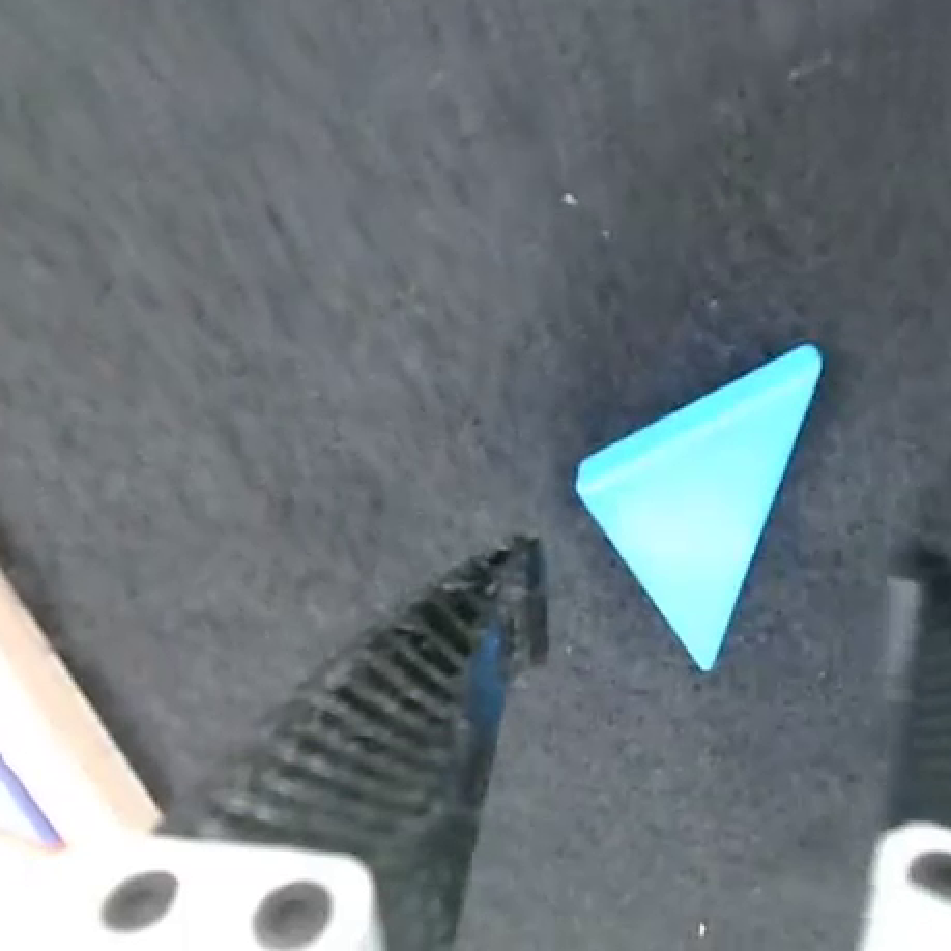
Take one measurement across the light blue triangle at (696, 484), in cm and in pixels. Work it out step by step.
Real size ≈ 2.3 cm
Edge pixels: (602, 450), (769, 512)
Apparent size = sqrt((769 - 602)^2 + (512 - 450)^2) = 178 px
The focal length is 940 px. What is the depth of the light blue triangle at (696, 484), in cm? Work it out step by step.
Distance = focal length * real size / apparent size = 940 * 2.3 / 178 = 12.1 cm
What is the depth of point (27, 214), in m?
0.115
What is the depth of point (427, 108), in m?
0.107
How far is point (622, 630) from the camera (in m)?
0.136
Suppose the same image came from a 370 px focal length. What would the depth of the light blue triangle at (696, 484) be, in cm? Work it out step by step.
Distance = focal length * real size / apparent size = 370 * 2.3 / 178 = 4.8 cm
